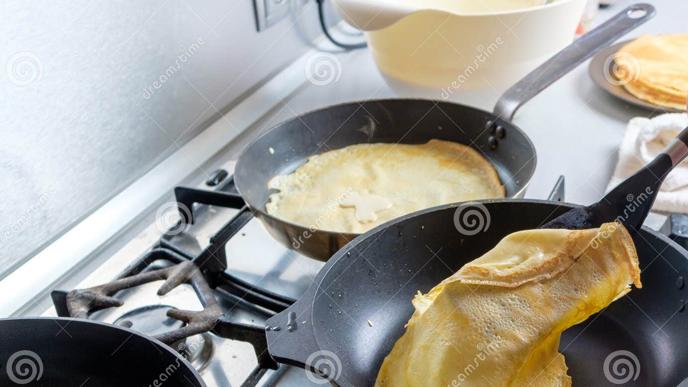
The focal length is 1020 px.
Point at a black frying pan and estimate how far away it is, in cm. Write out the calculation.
Pixel: (410, 131)
Opposite edges: (245, 195), (652, 14)
Size in the image = sqrt((652 - 245)^2 + (195 - 14)^2) = 445 px
True size: about 37.2 cm
Depth = focal length * true size / size in the image = 1020 * 37.2 / 445 = 85.3 cm
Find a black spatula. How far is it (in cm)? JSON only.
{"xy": [654, 173], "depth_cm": 62.4}
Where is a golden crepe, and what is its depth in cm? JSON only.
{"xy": [505, 331], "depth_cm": 59.9}
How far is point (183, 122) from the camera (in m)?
0.876
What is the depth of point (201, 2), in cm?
85.4
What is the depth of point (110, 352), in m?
0.618
